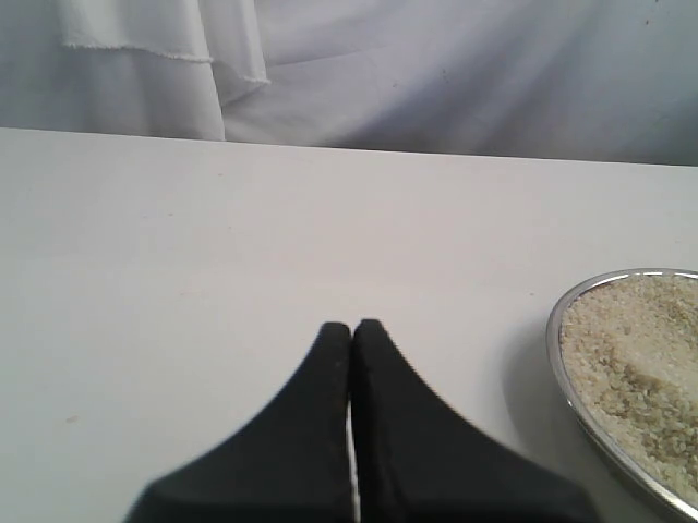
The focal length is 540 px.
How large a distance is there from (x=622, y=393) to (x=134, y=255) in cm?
37.6

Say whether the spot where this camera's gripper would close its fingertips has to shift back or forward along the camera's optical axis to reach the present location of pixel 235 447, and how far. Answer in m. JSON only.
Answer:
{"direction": "back", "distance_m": 0.052}

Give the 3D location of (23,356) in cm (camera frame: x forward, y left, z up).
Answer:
(36.7, 21.9, -8.1)

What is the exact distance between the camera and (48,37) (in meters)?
0.670

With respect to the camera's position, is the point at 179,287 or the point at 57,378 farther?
the point at 179,287

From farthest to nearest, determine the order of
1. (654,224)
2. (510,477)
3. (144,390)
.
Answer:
(654,224) > (144,390) > (510,477)

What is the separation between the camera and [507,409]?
33.9cm

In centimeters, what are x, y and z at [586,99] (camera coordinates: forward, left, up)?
(74.8, -33.1, 19.0)

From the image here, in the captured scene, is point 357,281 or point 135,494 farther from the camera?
point 357,281

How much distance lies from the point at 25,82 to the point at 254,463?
79.5 cm

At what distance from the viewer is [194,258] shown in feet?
1.492

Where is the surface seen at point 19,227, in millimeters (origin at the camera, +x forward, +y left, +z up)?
(487, 294, 9)

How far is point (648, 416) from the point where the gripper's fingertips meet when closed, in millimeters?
259

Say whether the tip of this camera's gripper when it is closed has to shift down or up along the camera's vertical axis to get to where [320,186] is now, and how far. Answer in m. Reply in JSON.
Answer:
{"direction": "up", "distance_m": 0.085}

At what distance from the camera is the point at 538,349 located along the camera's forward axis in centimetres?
38.1

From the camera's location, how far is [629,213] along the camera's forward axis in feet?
1.762

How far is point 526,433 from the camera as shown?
32.7 centimetres

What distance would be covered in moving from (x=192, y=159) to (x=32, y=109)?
0.295 meters

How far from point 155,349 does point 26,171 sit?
31.4cm

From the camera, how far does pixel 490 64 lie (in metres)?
0.722

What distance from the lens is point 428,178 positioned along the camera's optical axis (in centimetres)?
58.5

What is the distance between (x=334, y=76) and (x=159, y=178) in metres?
0.276

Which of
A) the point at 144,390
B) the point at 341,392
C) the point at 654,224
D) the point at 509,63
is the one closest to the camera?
the point at 341,392

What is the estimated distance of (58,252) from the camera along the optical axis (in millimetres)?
458

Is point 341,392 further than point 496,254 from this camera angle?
No

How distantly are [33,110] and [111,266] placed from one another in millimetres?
417

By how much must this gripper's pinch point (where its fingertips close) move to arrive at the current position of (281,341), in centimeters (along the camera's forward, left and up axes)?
(25.9, 4.8, -4.2)
